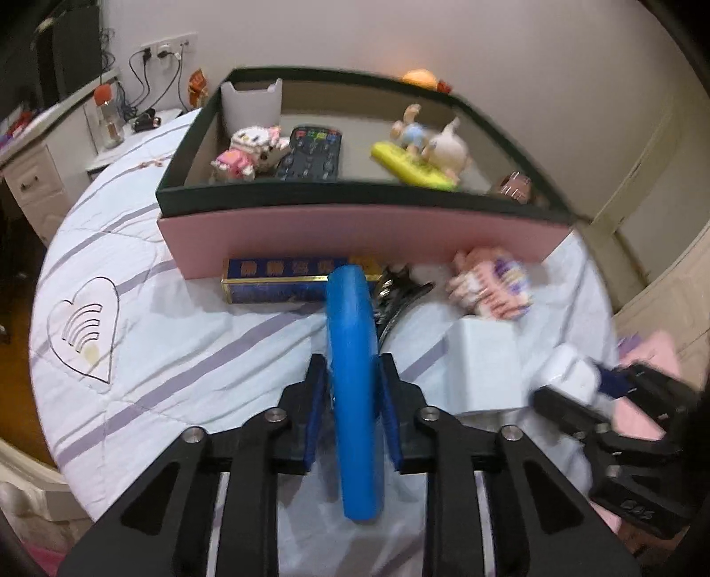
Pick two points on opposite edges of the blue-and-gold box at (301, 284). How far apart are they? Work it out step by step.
Physical span: about 2.2 cm
Endpoints: (301, 257), (302, 301)
Span in pixels = sqrt((302 - 301)^2 + (301 - 257)^2) = 44 px
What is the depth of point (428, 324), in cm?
14.7
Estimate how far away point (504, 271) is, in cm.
15.3
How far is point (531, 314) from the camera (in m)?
0.17
